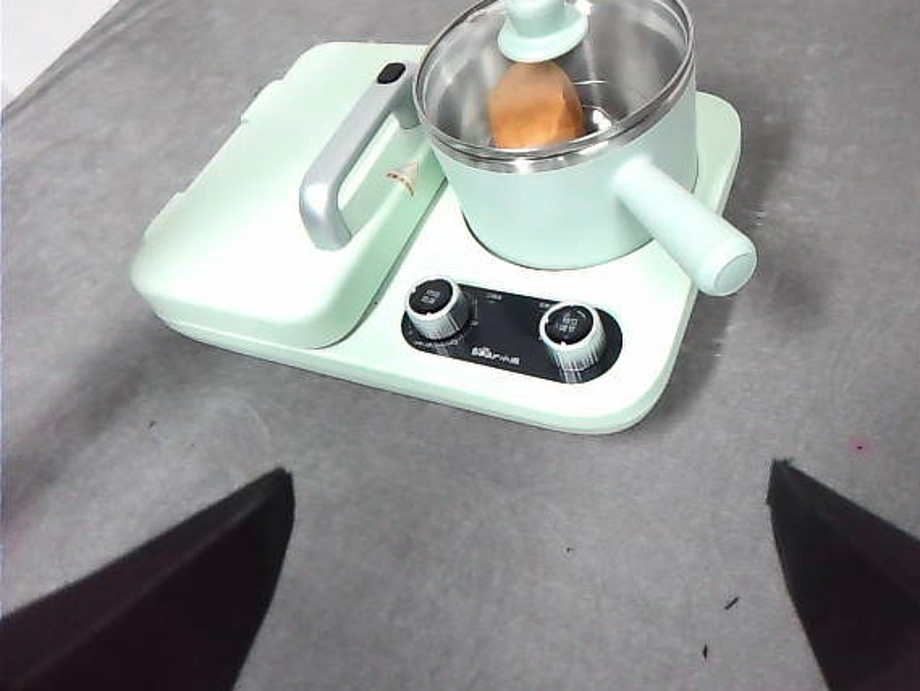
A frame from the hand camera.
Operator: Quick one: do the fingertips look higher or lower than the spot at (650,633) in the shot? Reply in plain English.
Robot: In the shot, the fingertips appear higher than the spot at (650,633).
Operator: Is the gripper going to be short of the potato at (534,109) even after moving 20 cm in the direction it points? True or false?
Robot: true
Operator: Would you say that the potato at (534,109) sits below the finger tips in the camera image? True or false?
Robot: False.
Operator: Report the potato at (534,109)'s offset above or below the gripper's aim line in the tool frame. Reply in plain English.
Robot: From the hand camera's perspective, the potato at (534,109) is offset from the gripper centerline by 3.3 cm up.
